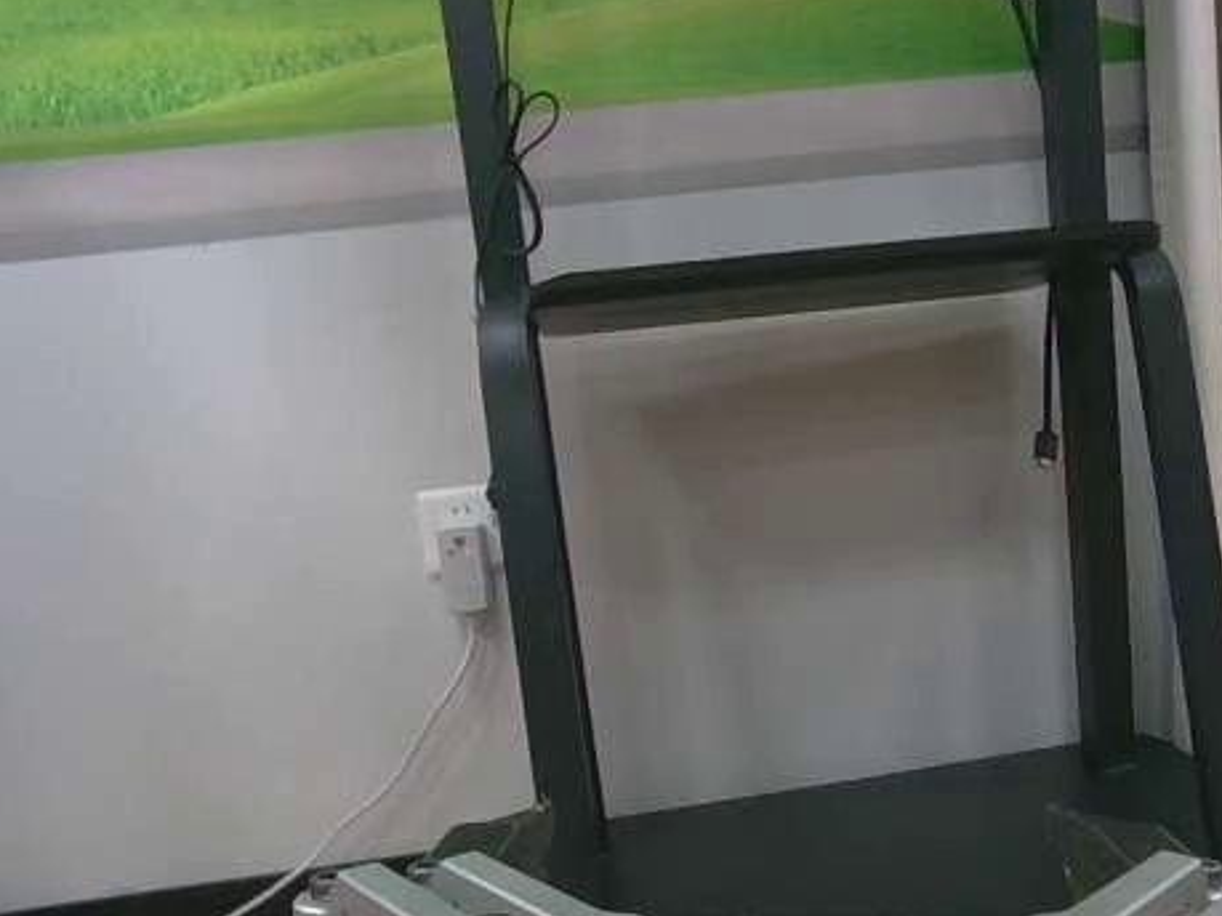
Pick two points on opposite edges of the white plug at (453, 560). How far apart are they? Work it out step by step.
Real span ≈ 12.2 cm
Endpoints: (453, 488), (453, 611)
Span in pixels = 611 - 488 = 123 px
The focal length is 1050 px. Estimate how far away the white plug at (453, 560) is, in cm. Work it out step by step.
Depth = focal length · real span / span in pixels = 1050 · 12.2 / 123 = 104.1 cm
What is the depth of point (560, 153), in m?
1.00
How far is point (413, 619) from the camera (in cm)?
105.8
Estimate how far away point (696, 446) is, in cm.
105.6
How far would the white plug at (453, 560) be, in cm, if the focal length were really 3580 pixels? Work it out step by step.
Depth = focal length · real span / span in pixels = 3580 · 12.2 / 123 = 355.1 cm
